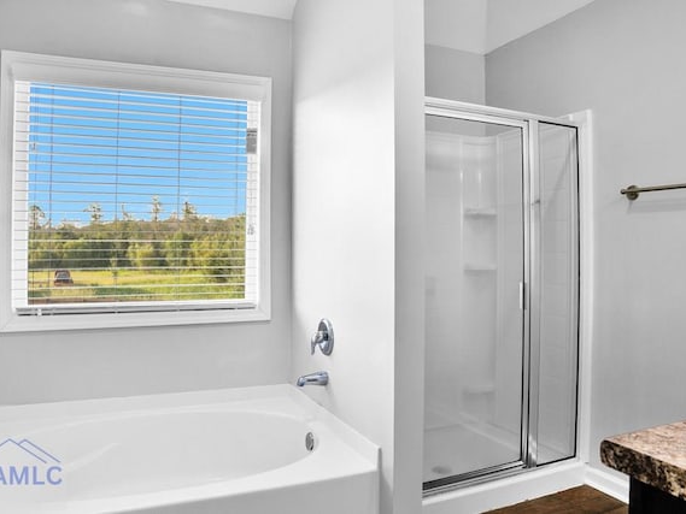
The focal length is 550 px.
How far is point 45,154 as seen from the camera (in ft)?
8.16

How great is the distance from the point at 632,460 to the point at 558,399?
66.6 inches

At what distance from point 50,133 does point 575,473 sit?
287 cm

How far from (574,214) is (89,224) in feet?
7.44

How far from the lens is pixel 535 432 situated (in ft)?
8.24

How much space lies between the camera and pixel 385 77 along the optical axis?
186 cm

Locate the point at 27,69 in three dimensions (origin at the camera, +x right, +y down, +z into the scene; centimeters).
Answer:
(-140, -83, 243)

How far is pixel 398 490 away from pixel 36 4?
252 centimetres

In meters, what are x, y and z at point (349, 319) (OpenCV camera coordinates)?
(0.02, 0.25, 2.15)

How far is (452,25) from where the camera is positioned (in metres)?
3.14

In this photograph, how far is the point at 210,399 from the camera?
269cm

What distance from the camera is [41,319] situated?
2.46 metres

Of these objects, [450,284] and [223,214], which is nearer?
[450,284]

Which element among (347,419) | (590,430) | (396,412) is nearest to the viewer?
(396,412)

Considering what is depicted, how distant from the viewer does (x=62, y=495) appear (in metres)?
2.29

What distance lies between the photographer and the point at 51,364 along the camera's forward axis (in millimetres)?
2474

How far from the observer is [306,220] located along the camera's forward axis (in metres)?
2.61

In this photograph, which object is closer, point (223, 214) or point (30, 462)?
point (30, 462)

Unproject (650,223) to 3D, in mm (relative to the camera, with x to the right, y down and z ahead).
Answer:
(1290, -142, 2303)

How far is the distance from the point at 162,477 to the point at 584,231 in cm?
223

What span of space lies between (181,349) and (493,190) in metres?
1.65

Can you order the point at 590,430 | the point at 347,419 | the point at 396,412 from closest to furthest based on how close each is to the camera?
the point at 396,412 → the point at 347,419 → the point at 590,430
